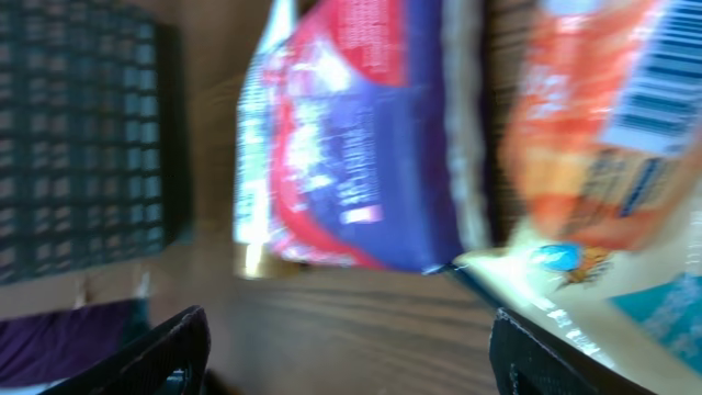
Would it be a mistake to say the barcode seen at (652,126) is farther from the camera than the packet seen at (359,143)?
yes
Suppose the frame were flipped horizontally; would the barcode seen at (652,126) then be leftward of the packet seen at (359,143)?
yes
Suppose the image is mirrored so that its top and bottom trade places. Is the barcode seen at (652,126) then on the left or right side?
right
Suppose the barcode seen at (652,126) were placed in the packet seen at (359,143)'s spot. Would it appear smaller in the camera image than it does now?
yes
